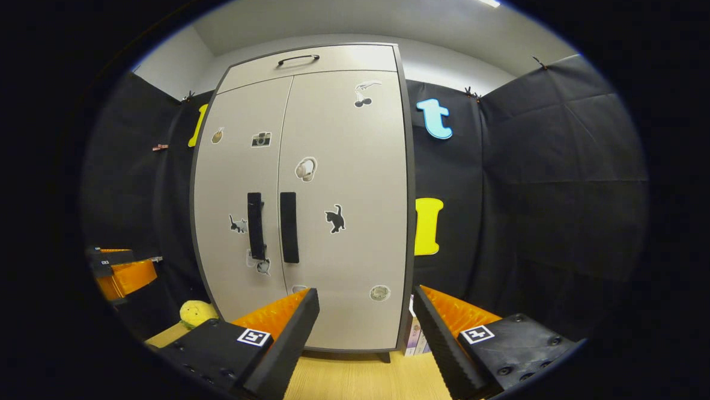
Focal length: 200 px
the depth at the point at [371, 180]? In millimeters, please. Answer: ~353 millimetres.
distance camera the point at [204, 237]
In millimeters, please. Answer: ~360 millimetres.
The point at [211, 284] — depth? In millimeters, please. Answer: ~364 millimetres.
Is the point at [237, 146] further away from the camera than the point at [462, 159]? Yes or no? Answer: No.
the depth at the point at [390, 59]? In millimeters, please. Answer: ~360 millimetres.
